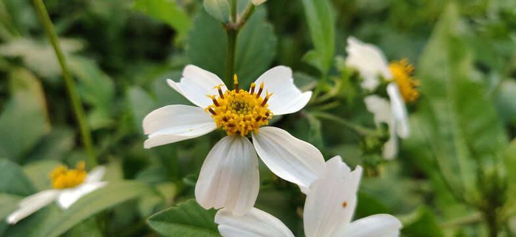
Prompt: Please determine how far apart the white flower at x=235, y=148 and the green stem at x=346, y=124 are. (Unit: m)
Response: 0.037 meters

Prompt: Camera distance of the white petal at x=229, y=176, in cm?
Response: 7.8 centimeters

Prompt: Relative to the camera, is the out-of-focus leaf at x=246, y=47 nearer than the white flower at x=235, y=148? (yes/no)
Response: no

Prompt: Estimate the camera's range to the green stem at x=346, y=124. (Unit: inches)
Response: 4.3 inches

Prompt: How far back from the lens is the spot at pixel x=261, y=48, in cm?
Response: 11.1 centimeters

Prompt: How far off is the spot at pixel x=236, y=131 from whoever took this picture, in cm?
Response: 8.5 centimeters

